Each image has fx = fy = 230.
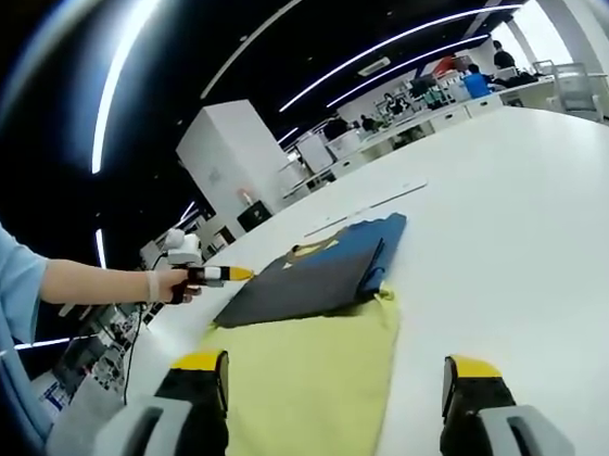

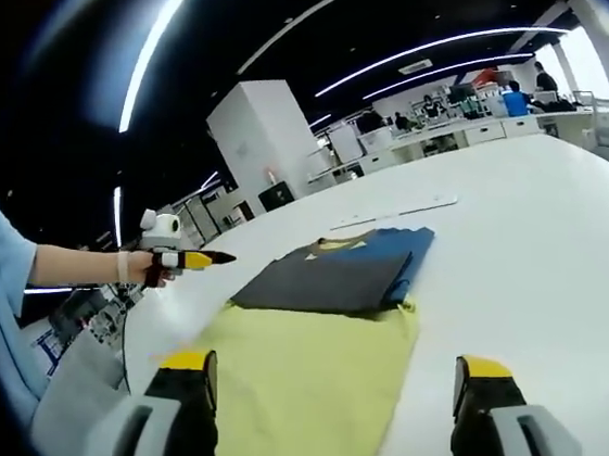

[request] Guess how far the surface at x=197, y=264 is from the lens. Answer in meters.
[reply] 0.35
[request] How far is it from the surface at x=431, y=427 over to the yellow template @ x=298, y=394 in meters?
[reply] 0.11
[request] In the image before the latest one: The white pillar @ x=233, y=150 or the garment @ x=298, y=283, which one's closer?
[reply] garment
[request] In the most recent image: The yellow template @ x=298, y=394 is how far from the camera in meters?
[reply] 0.16
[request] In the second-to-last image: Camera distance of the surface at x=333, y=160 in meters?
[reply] 2.42
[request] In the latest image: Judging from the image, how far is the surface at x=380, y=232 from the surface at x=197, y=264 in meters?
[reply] 0.31
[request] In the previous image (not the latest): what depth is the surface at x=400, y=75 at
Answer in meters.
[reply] 4.99
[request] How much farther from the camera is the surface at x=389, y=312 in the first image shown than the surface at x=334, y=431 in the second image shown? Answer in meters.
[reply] 0.05
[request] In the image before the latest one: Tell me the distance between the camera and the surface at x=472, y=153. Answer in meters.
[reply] 0.35
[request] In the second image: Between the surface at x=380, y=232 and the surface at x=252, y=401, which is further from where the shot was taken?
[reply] surface at x=380, y=232
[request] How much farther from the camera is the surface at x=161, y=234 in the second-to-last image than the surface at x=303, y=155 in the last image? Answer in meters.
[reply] 2.22
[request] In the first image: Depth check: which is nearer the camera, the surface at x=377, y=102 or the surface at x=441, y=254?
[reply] surface at x=441, y=254
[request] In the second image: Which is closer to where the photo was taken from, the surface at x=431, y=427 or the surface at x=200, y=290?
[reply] surface at x=431, y=427
